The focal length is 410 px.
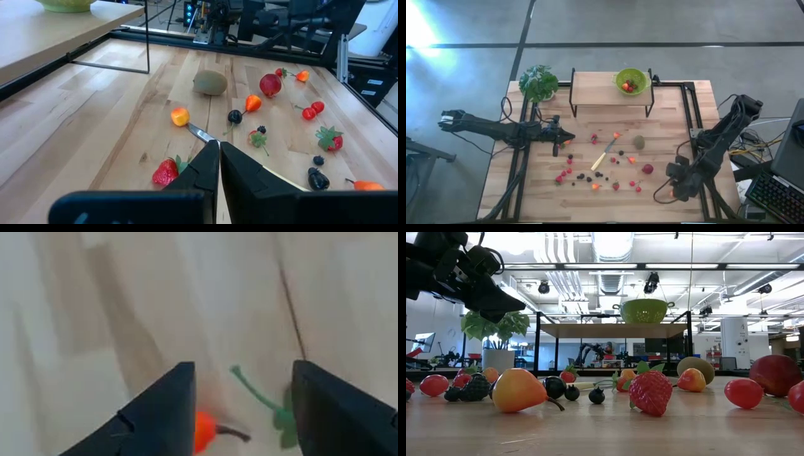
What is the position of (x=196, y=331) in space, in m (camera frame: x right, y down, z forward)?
(-0.001, -0.006, 0.185)

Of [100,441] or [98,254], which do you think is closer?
[100,441]

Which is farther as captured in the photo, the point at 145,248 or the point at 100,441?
the point at 145,248

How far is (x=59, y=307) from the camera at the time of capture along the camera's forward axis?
0.659 feet

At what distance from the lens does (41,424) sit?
0.21 meters

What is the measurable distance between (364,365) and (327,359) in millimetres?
15

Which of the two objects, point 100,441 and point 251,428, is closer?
point 100,441

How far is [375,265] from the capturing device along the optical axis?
0.16 meters

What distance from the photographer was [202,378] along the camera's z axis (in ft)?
0.61

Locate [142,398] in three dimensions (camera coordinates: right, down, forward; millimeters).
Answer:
(-11, 11, 83)

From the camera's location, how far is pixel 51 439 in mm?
212

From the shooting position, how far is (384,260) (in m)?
0.16

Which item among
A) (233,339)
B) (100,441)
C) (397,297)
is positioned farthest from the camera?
(233,339)

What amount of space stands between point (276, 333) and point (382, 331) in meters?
0.04

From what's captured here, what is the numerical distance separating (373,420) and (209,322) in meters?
0.12

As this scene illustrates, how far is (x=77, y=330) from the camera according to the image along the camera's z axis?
200 millimetres

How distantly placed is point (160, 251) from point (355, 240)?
0.08 meters

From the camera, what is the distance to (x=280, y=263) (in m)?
0.17

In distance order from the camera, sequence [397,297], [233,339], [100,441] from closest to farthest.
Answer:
[100,441] < [397,297] < [233,339]

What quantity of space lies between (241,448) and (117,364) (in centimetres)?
6.9

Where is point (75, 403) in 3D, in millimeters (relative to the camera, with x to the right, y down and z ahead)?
(-60, 29, 206)

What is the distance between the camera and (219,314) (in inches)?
7.12
